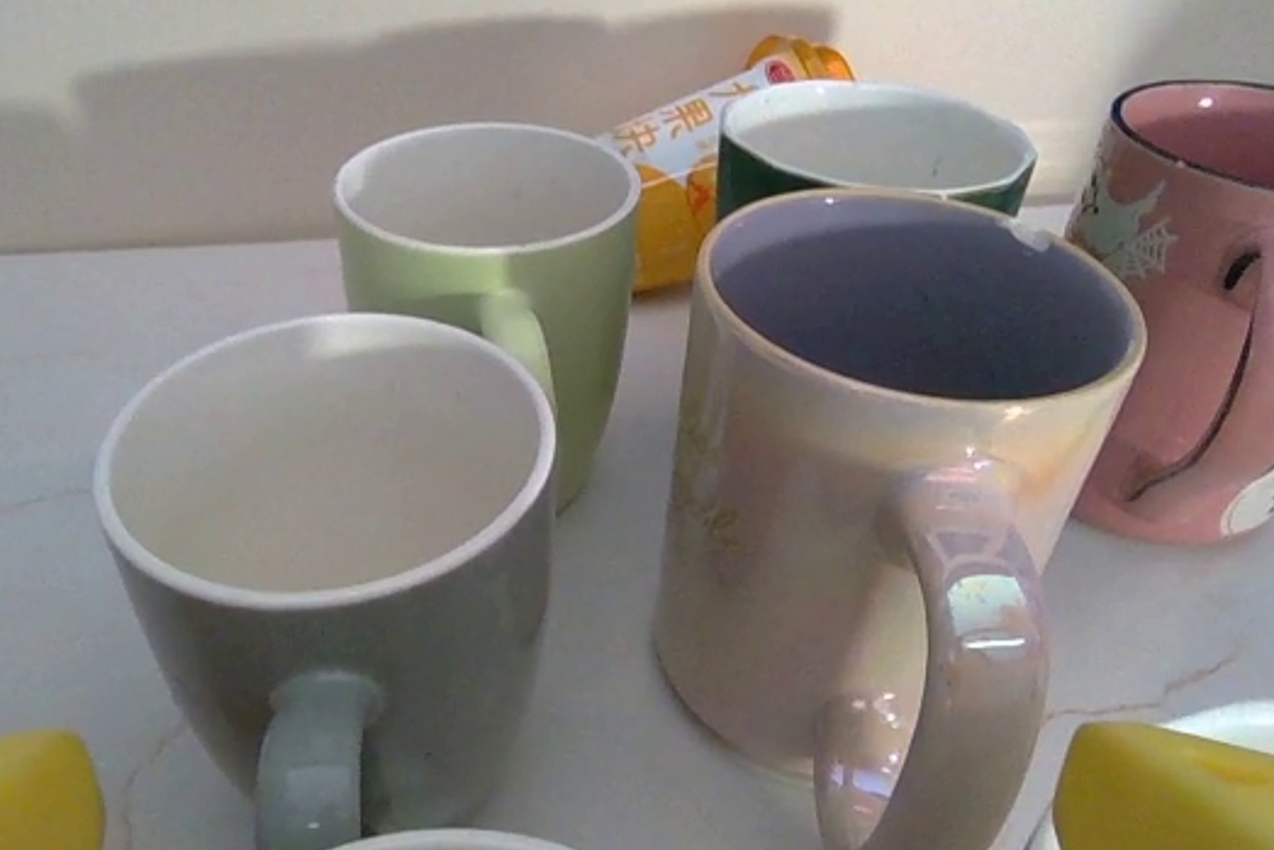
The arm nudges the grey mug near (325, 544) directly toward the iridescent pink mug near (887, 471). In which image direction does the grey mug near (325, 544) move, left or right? Right.
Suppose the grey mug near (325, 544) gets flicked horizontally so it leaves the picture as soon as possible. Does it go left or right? Left.
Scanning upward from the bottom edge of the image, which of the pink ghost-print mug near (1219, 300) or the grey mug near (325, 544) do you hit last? The pink ghost-print mug.
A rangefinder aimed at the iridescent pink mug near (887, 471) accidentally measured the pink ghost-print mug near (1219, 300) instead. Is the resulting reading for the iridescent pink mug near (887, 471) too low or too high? Too high.
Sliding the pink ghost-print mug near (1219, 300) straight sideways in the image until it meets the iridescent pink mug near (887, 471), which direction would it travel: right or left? Left.
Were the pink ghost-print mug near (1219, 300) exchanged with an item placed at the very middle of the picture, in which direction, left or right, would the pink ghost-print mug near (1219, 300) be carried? Left.
